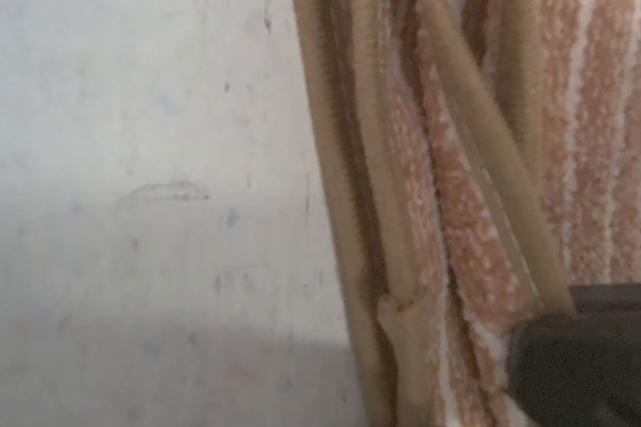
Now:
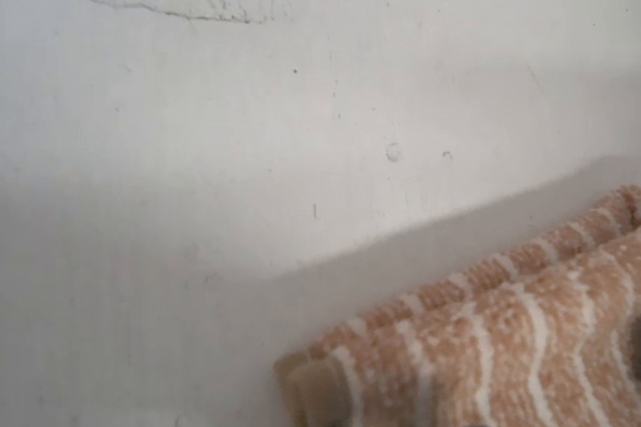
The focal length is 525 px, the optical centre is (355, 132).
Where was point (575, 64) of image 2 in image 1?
out of view
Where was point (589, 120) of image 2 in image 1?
out of view
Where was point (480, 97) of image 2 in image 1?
out of view
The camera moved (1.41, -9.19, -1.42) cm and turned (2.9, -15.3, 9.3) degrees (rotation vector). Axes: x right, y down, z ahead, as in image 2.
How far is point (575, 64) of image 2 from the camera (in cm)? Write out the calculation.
Same point in image 1: out of view, so can't triangulate
Depth by eye ≈ 16.8 cm
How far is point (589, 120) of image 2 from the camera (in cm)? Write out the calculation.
Same point in image 1: out of view, so can't triangulate
Depth by eye ≈ 16.5 cm
